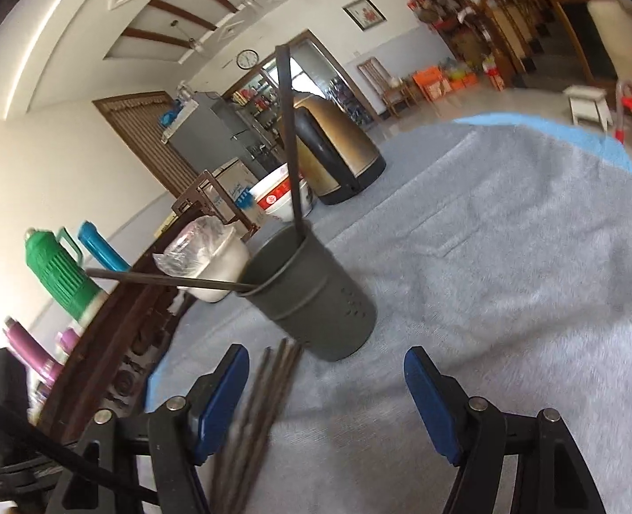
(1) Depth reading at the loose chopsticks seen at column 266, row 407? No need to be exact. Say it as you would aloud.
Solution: Twenty-three centimetres.
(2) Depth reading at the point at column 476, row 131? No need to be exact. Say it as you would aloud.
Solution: Thirty-five centimetres.
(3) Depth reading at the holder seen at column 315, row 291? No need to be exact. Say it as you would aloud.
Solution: Nineteen centimetres.
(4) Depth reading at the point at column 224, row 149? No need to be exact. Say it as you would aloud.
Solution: Two hundred seventy centimetres.
